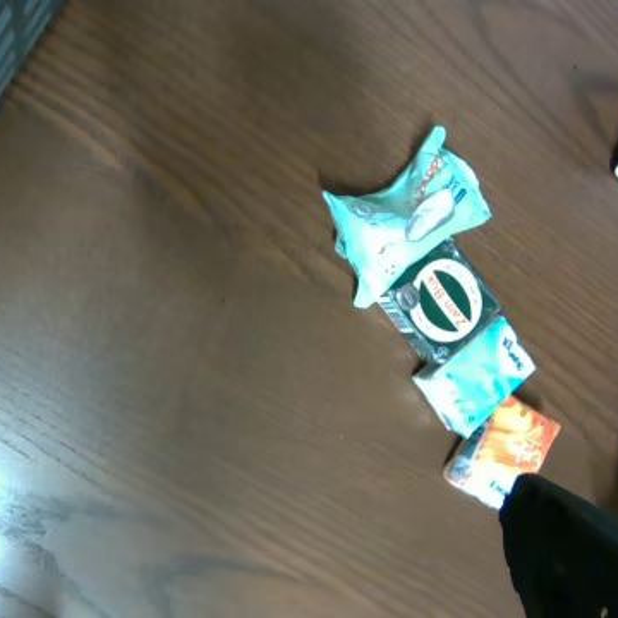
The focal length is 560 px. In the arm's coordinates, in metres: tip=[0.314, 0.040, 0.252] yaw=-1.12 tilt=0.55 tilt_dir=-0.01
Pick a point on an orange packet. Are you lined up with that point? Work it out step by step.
Orange packet: at (505, 452)
Where the gripper would land: (115, 376)
Error right in the image ≈ 0.262 m
Error up in the image ≈ -0.051 m
Image right, in the arm's axes = (cos(yaw), sin(yaw)) = (cos(-1.12), sin(-1.12)) = (0.436, -0.900)
Image up, in the arm's axes = (-sin(yaw), cos(yaw)) = (0.900, 0.436)
Move = error right × image right + error up × image up = 0.262 × (0.436, -0.900) + (-0.051) × (0.900, 0.436) = (0.068, -0.258) m
Target = tip + move = (0.314, 0.040) + (0.068, -0.258) = (0.382, -0.218) m
Length of the move = √(0.068² + (-0.258)²) = 0.267 m
Lined up (within 0.02 m)? 0.267 ≥ 0.02, so no
